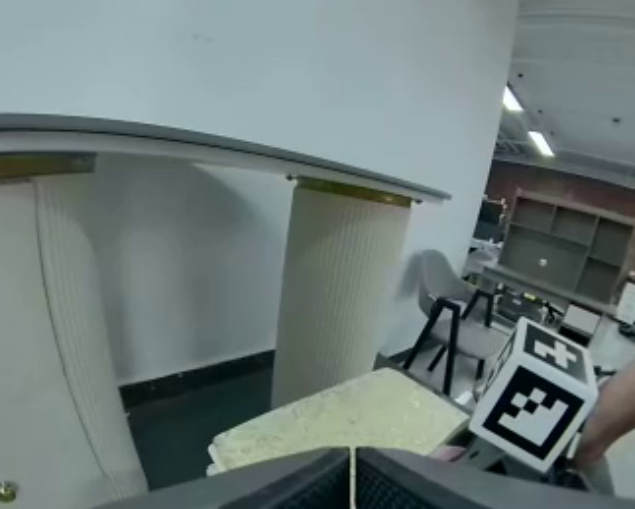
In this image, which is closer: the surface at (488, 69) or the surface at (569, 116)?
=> The surface at (488, 69).
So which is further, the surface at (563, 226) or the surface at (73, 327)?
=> The surface at (563, 226).
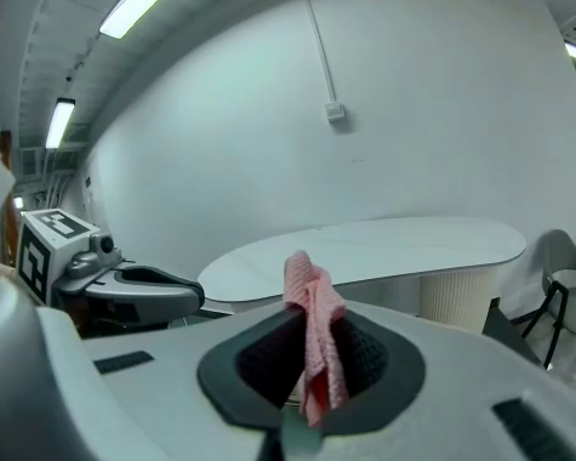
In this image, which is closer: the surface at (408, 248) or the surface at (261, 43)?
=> The surface at (408, 248).
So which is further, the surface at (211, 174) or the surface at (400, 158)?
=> The surface at (211, 174).
